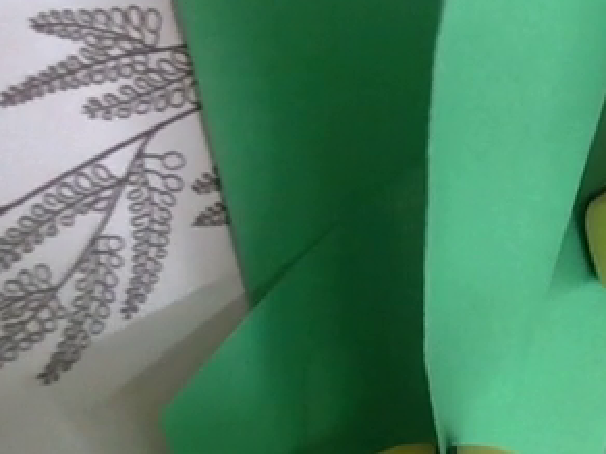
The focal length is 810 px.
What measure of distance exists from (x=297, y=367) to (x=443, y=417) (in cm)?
1.7

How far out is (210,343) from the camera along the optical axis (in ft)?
0.293

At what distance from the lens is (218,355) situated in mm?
88

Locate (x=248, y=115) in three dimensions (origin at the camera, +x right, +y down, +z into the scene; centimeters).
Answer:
(-0.6, -1.2, 9.1)

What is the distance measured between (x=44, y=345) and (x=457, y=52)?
0.048 meters

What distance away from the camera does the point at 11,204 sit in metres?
0.079

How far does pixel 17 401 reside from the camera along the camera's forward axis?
7.9 cm

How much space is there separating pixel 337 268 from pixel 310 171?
0.012 metres

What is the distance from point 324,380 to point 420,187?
0.085 feet

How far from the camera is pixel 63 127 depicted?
0.269 feet

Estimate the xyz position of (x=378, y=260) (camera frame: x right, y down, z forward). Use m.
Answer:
(0.009, 0.004, 0.097)

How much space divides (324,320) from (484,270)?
1.9 cm

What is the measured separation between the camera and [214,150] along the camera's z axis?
89 millimetres

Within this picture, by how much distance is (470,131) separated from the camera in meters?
0.080

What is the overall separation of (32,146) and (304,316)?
0.033 m

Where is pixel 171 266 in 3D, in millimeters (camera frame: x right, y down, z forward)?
(-13, 4, 87)

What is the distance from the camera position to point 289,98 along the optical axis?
93 mm

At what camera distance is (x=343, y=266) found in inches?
3.74
